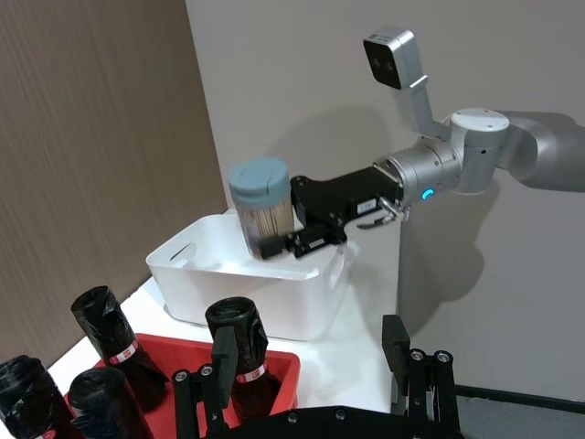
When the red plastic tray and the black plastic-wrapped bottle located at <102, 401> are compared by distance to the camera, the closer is the black plastic-wrapped bottle.
